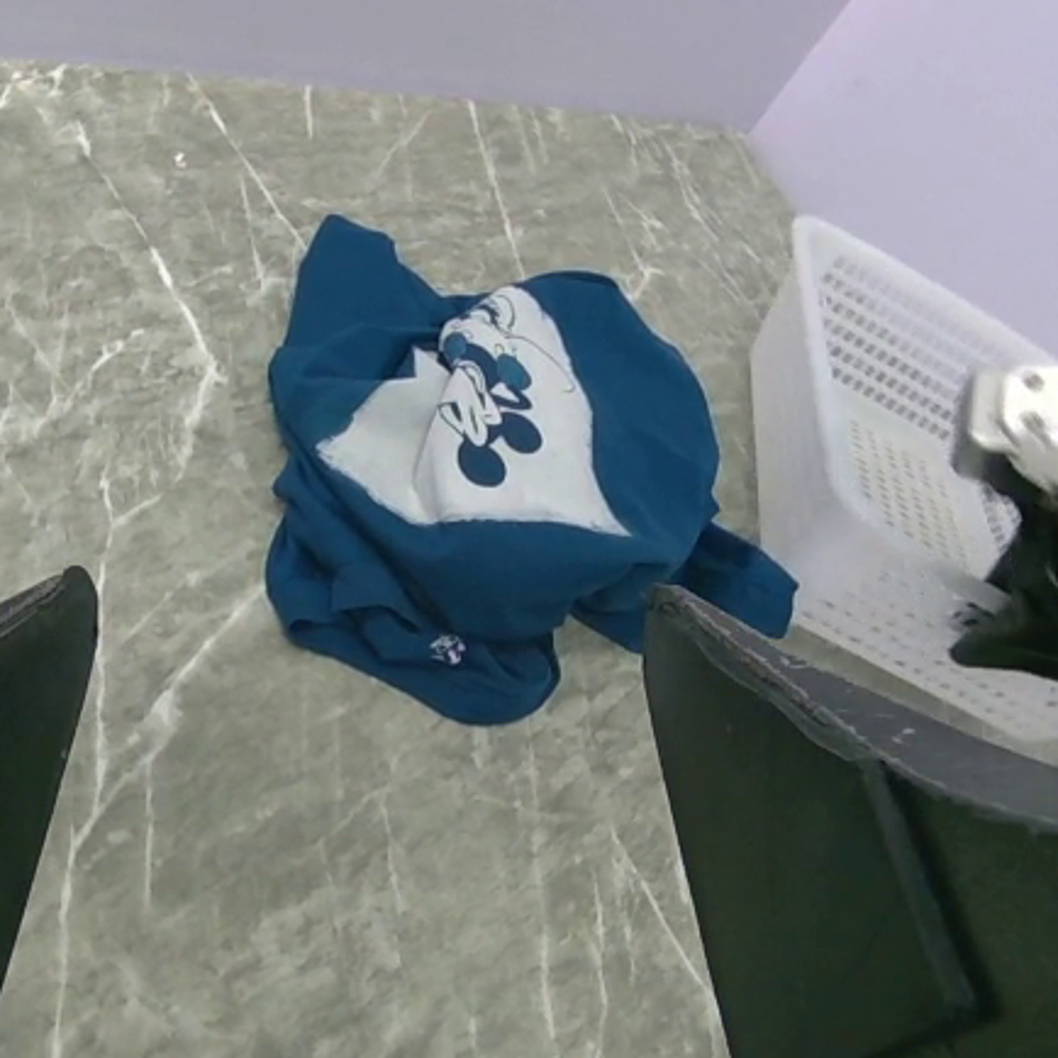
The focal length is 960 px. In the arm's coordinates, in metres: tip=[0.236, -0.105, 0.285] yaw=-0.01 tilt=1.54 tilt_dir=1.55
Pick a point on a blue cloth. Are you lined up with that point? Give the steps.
Blue cloth: pixel (496, 476)
Going straight down, the gripper lands at: (111, 955)
Gap right in the picture: about 0.128 m
Gap up in the picture: about 0.208 m
Picture right, in the arm's axes = (cos(yaw), sin(yaw)) = (cos(-0.01), sin(-0.01)) = (1.000, -0.010)
Picture up, in the arm's axes = (-sin(yaw), cos(yaw)) = (0.010, 1.000)
Move = gap right * picture right + gap up * picture up = 0.128 * (1.000, -0.010) + 0.208 * (0.010, 1.000) = (0.130, 0.207) m
New position = tip + move = (0.236, -0.105) + (0.130, 0.207) = (0.366, 0.102) m
Length of the move = sqrt(0.130^2 + 0.207^2) = 0.244 m
Lined up (within 0.02 m)? 0.244 >= 0.02, so no
